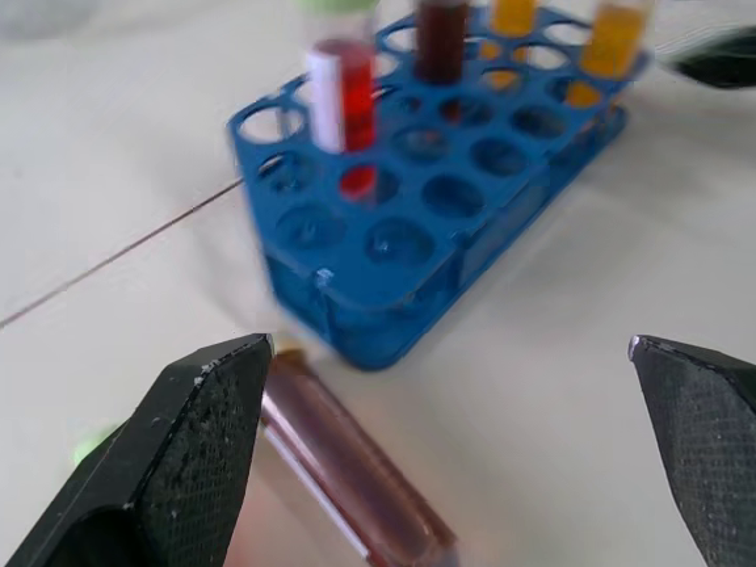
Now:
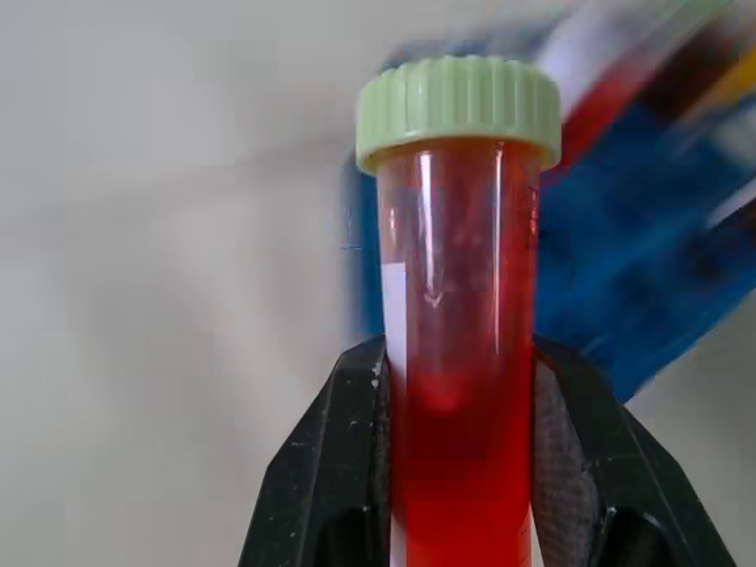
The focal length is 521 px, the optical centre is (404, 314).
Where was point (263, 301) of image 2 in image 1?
[216, 283]
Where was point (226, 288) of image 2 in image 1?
[189, 283]
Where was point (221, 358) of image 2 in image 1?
[194, 327]
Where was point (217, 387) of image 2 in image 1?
[194, 345]
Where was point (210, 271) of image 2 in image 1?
[176, 275]
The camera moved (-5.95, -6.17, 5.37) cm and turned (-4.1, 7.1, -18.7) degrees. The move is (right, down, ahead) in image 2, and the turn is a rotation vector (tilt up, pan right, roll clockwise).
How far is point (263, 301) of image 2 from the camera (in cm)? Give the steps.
Same point in image 1: (216, 283)
Lens distortion: small
Corrected for the turn = (216, 283) rotated by (4.1, -7.1, 18.7) degrees = (166, 170)
Disparity in y = 170 − 301 = -131 px
Pixels from centre = 170 − 314 = -144 px
Depth = (focal length × move down − pixels from centre × move ahead) ÷ disparity = (521 × (-6.17) − (-144) × 5.37) ÷ (-131) = (-3214.57 − (-773.28)) ÷ (-131) = -2441.29 ÷ (-131) = 18.6 cm
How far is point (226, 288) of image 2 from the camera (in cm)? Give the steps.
Same point in image 1: (189, 283)
Lens distortion: small
Corrected for the turn = (189, 283) rotated by (4.1, -7.1, 18.7) degrees = (137, 160)
Disparity in y = 160 − 288 = -128 px
Pixels from centre = 160 − 314 = -154 px
Depth = (focal length × move down − pixels from centre × move ahead) ÷ disparity = (521 × (-6.17) − (-154) × 5.37) ÷ (-128) = (-3214.57 − (-826.98)) ÷ (-128) = -2387.59 ÷ (-128) = 18.7 cm
